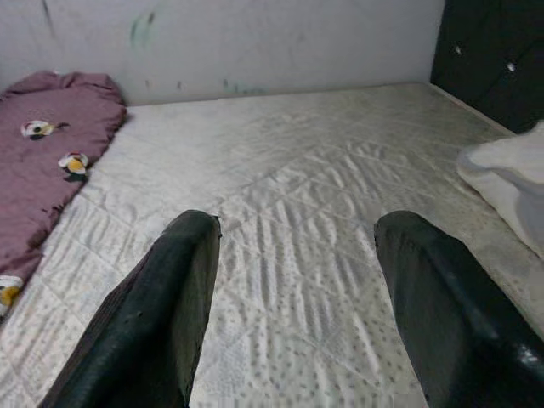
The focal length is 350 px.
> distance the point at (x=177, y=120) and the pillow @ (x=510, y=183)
around 992 mm
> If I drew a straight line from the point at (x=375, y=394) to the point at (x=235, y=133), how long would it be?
around 843 mm
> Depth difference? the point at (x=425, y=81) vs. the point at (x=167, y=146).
around 348 mm
